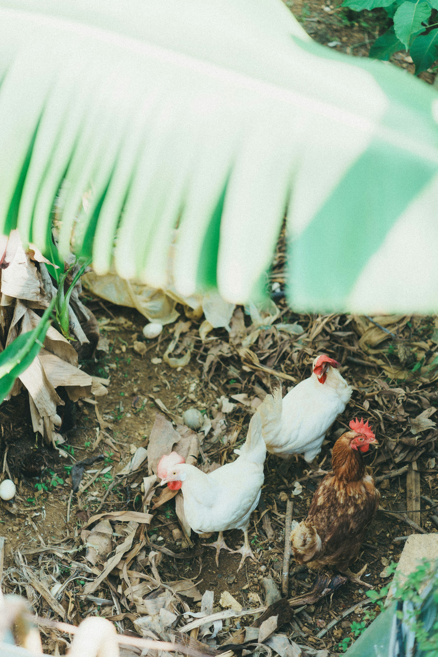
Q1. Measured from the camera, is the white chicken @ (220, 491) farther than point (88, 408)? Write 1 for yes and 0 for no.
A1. 0

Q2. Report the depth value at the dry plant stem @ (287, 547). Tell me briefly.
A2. Around 5.6ft.

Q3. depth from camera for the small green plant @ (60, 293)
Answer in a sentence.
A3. The camera is 5.4ft from the small green plant @ (60, 293).

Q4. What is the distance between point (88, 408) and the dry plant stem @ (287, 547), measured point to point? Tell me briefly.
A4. Somewhere around 2.4ft.

